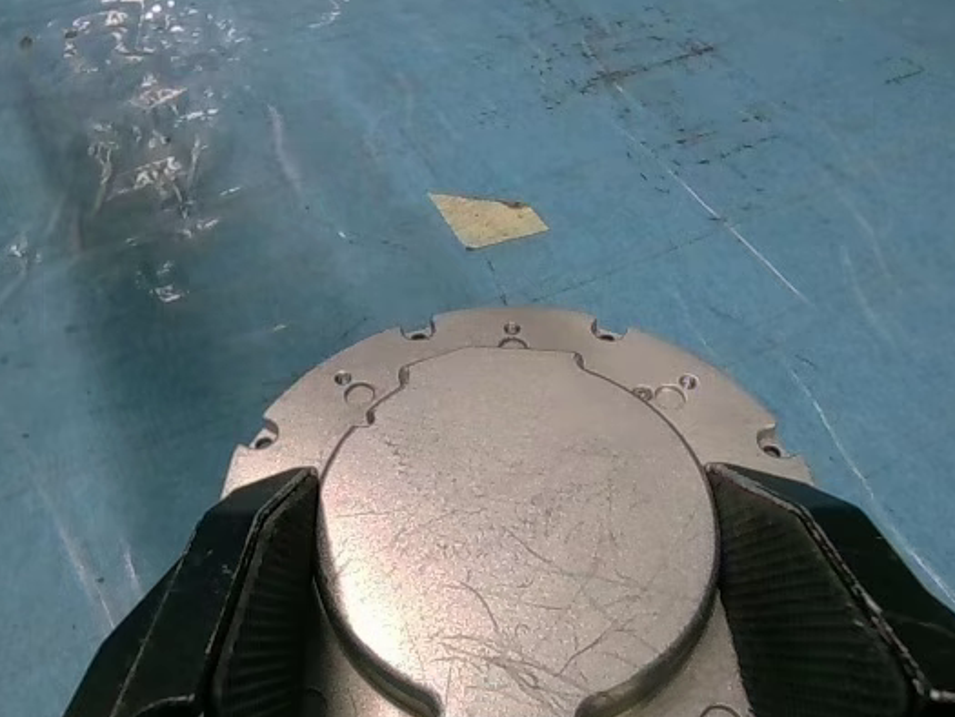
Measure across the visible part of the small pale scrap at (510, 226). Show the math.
Physical size ≈ 3.0 cm
Opposite edges: (443, 220), (547, 230)
Size in pixels = √((547 − 443)² + (230 − 220)²) = 104 px
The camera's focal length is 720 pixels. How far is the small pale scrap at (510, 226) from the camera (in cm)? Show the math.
Depth = focal length × physical size / size in pixels = 720 × 3.0 / 104 = 20.8 cm
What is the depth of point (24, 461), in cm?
16.4
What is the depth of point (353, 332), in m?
0.184
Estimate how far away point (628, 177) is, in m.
0.218
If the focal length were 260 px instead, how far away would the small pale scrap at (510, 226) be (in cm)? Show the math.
Depth = focal length × physical size / size in pixels = 260 × 3.0 / 104 = 7.5 cm
